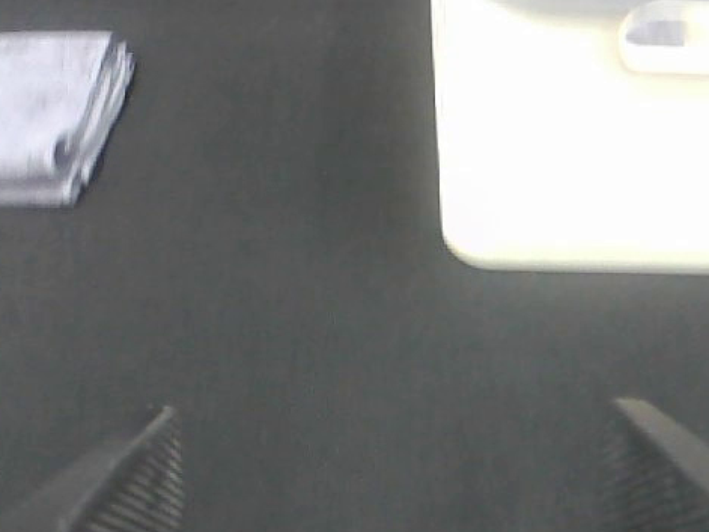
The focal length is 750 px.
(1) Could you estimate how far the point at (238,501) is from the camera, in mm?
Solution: 376 mm
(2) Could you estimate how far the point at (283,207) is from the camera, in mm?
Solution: 509 mm
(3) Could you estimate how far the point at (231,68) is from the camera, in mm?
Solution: 611 mm
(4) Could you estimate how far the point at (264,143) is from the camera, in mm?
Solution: 551 mm
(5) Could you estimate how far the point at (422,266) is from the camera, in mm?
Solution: 472 mm
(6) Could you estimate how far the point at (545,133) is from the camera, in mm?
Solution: 365 mm
